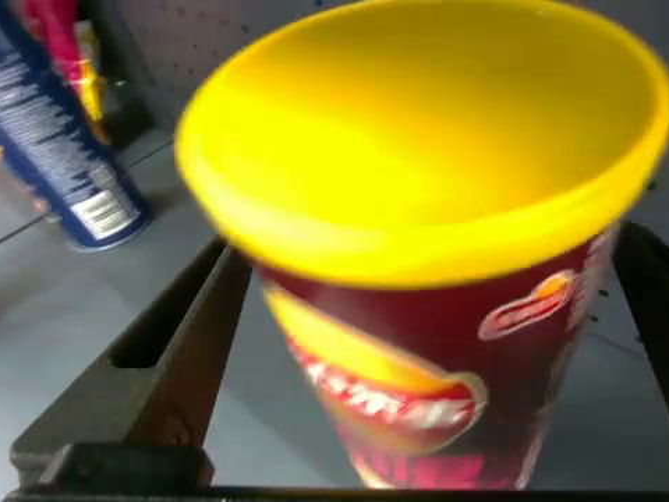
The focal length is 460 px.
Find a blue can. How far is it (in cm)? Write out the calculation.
Pixel: (14, 96)
Opposite edges: (3, 148), (76, 93)
Apparent span = sqrt((76 - 3)**2 + (148 - 93)**2) = 91 px
Actual span ~ 5.5 cm
Depth = focal length * actual span / apparent span = 460 * 5.5 / 91 = 27.8 cm
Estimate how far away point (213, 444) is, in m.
0.246
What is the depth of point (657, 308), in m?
0.101
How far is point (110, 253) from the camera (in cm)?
35.6
